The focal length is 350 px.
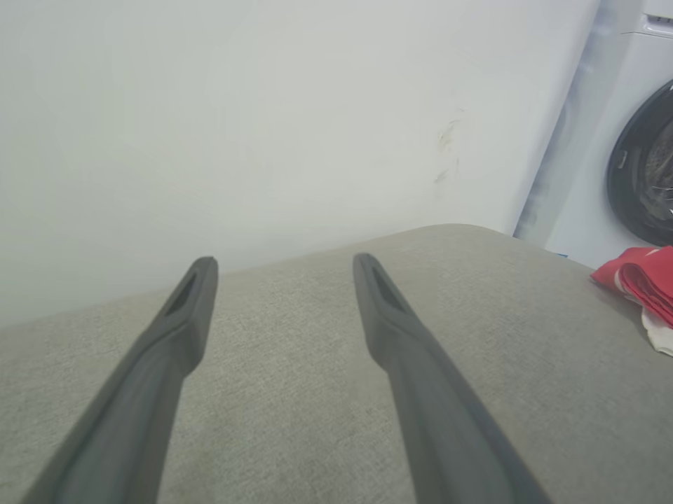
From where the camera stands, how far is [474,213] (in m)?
0.93

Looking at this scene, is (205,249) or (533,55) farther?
(533,55)

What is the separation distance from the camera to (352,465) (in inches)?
7.14

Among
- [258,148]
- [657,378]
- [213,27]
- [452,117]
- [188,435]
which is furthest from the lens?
[452,117]

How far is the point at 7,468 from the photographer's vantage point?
14.7cm

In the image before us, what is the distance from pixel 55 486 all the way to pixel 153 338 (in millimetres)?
30

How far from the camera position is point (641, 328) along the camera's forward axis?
36.1 centimetres

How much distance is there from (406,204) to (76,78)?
0.60m

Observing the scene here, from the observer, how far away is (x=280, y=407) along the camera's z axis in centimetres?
20.6

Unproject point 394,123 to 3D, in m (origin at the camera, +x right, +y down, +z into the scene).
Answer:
(0.103, -0.231, 0.621)

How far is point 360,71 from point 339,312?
0.41 metres

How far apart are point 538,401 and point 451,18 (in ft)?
2.07

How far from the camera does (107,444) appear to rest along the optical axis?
0.05m

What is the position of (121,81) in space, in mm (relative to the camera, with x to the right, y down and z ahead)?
(-230, -184, 337)

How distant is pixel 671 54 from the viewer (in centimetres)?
83.5

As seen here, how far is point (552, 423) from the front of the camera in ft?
0.75

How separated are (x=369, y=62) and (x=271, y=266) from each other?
0.37m

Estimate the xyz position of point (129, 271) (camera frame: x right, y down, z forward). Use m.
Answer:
(-0.272, 0.026, 0.425)

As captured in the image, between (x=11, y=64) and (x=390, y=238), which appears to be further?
(x=390, y=238)

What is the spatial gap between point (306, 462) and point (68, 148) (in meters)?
0.38

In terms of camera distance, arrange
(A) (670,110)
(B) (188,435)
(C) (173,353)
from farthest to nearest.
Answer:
(A) (670,110)
(B) (188,435)
(C) (173,353)

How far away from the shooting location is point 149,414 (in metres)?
0.06

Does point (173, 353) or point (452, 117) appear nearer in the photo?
point (173, 353)
